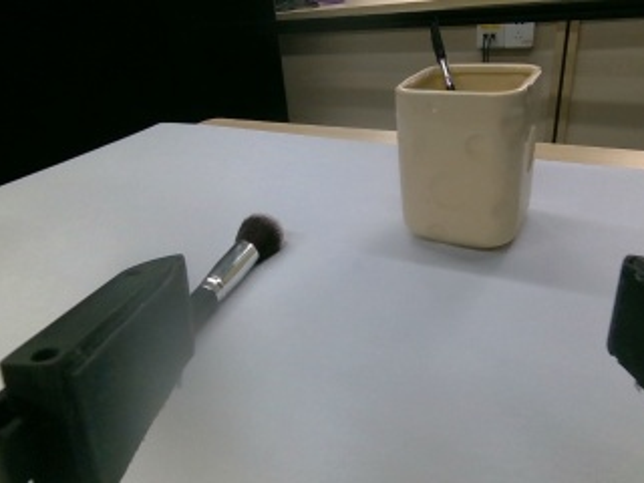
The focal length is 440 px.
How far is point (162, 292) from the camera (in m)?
0.077
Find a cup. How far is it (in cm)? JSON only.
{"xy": [465, 127], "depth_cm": 25.8}
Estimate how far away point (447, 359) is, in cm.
22.6
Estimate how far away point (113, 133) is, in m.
1.330
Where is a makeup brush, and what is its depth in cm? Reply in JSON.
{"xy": [258, 244], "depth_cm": 31.7}
